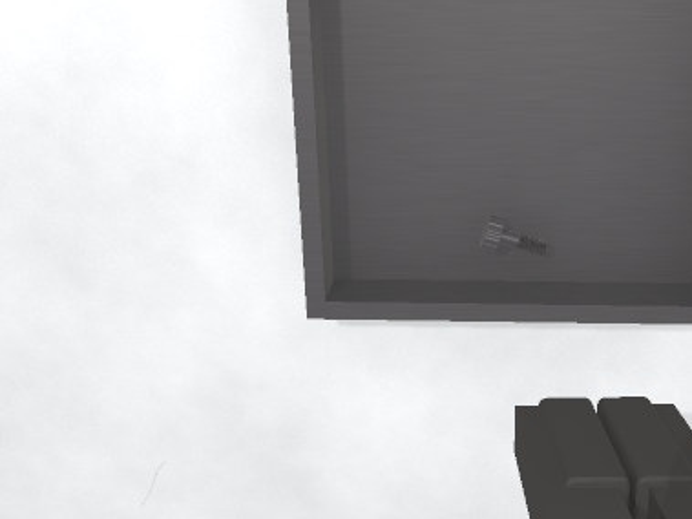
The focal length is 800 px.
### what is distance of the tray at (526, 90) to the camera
Somewhere near 10.0 in.

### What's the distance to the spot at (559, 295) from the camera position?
Around 10.5 in.

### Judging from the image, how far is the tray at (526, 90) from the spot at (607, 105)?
That's roughly 1.0 in.

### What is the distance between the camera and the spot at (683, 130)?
Looks like 9.9 in.

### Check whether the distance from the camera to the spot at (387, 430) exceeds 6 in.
Yes.

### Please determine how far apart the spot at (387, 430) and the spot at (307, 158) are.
About 4.6 in, straight-line.

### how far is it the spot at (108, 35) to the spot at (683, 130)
Straight line: 7.5 in.

